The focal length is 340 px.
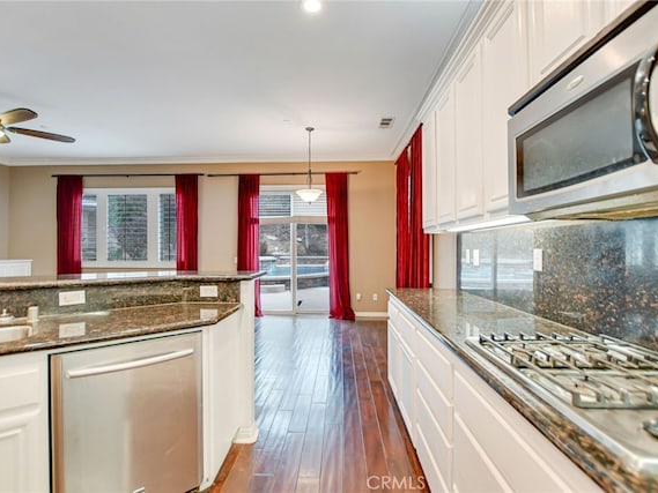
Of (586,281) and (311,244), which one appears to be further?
(311,244)

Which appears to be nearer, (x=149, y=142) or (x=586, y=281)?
(x=586, y=281)

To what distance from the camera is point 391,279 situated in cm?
609

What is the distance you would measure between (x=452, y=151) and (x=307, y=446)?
2322mm

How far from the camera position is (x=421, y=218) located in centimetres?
375

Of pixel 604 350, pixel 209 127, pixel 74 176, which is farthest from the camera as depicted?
pixel 74 176

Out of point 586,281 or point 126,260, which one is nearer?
point 586,281

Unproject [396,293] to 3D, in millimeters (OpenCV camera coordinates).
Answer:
(572, 404, 2874)

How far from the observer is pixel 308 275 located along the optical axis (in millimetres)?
6403

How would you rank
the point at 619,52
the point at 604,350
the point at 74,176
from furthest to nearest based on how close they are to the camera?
the point at 74,176 > the point at 604,350 > the point at 619,52

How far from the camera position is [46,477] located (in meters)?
1.41

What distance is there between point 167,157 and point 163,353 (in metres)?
5.44

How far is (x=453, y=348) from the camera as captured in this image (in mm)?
1379

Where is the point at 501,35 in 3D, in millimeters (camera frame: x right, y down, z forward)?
(930, -1141, 1819)

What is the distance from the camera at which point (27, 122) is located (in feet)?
14.6

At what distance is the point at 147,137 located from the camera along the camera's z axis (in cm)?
508

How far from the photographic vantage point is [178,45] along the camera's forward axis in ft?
8.93

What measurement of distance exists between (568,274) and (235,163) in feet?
18.5

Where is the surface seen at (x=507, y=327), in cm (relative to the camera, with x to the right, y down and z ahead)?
(89, 40, 168)

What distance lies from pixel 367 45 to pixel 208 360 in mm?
2602

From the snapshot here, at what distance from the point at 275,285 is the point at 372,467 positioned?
461 cm

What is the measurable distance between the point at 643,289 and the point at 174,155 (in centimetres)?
645

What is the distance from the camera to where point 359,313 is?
6.11 metres
